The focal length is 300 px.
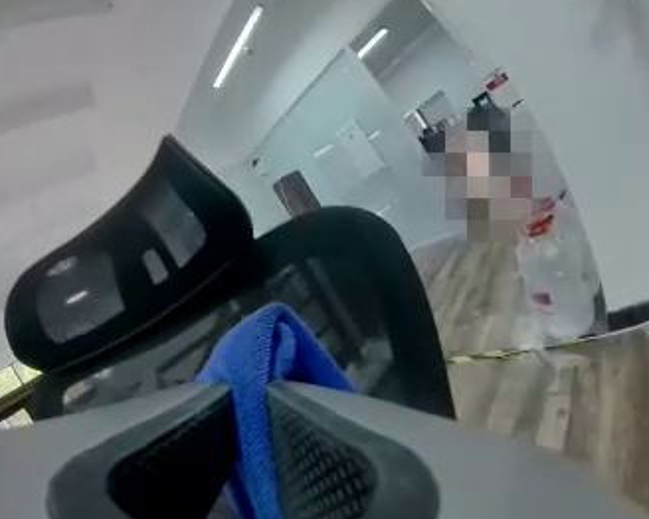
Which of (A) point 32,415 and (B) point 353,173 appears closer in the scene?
(A) point 32,415

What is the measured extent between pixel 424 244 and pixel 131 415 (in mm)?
3732

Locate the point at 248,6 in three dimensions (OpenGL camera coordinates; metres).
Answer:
(-0.352, 1.410, -1.306)

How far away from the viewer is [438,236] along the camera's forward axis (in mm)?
3420

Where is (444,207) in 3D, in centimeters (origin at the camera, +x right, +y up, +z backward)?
(130.0, 54.3, -322.3)

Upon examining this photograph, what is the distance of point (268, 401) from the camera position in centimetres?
9.7

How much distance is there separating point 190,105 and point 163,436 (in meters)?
2.374

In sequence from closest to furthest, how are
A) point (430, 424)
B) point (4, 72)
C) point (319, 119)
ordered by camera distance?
point (430, 424)
point (4, 72)
point (319, 119)

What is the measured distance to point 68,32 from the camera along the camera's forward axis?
5.471 feet

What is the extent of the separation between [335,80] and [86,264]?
3.548 metres

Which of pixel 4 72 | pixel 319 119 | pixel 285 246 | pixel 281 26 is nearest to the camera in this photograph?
pixel 285 246

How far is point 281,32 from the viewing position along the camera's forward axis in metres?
2.896

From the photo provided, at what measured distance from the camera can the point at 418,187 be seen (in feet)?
10.774

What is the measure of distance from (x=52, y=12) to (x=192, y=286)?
3048mm

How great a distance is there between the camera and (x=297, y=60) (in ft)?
10.386

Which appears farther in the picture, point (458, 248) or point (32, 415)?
point (458, 248)

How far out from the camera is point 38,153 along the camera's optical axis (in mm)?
2549

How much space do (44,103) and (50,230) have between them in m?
2.782

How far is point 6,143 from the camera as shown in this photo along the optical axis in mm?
2042

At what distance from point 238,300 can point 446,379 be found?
7.57 inches

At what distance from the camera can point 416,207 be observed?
134.04 inches

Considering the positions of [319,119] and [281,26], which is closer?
[281,26]

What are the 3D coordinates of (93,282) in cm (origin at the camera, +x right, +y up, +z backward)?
(-26.3, -3.2, -28.0)
